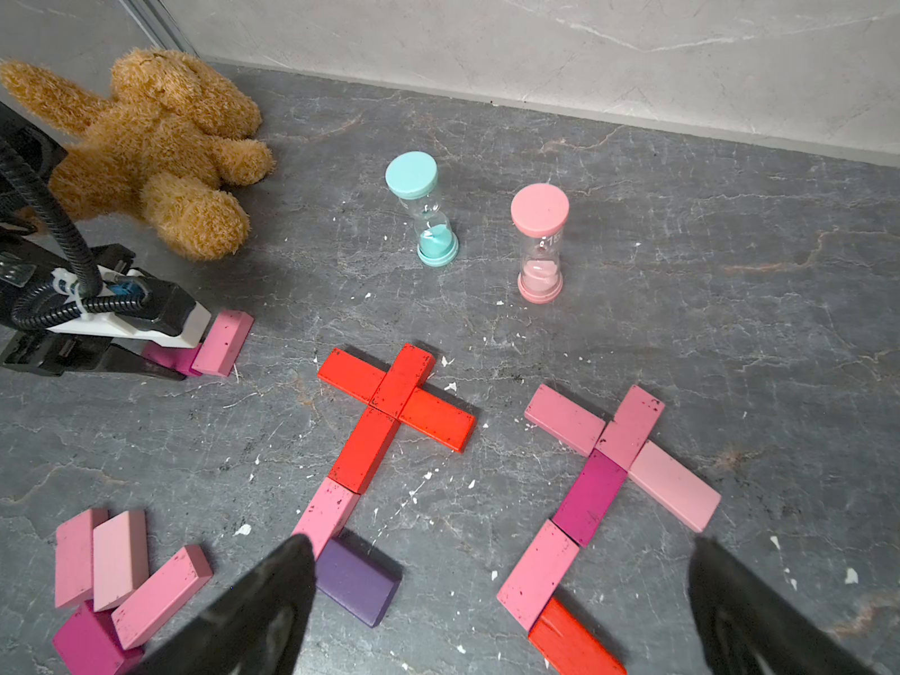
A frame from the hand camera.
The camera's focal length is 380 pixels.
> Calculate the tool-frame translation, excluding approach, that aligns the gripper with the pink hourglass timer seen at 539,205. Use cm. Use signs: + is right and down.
2.2, -4.4
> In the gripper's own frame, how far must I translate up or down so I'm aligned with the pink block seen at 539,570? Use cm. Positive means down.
16.6
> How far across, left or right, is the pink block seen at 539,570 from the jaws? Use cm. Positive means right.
2.2
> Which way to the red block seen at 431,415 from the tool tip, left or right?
left
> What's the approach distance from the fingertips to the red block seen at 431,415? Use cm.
19.2
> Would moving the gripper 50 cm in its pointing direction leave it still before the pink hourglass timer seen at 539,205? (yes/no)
No.
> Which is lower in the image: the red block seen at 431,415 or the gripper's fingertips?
The gripper's fingertips.
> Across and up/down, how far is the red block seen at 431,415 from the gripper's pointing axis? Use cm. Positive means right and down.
-6.5, 10.7
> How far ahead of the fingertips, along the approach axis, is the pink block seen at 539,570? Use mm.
106
